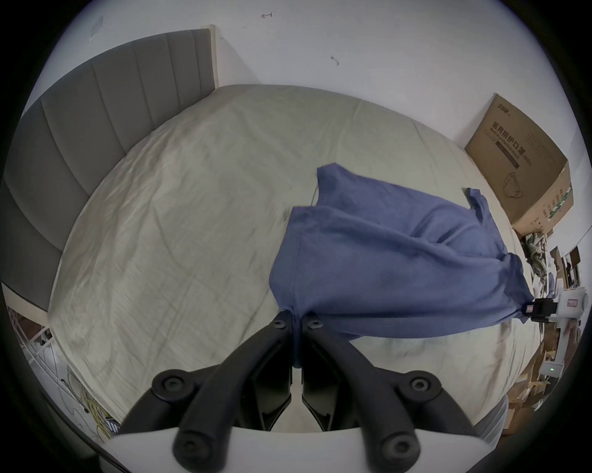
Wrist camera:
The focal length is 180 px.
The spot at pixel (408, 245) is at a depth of 8.3 in.
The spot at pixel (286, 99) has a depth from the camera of 19.3 in.
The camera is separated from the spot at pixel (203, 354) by 5.5 in.
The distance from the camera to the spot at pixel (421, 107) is 22.9 in.
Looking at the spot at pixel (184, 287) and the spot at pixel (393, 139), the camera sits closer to the spot at pixel (184, 287).
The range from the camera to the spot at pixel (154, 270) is 6.9 in.
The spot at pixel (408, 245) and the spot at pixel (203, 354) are 11.2 in apart.
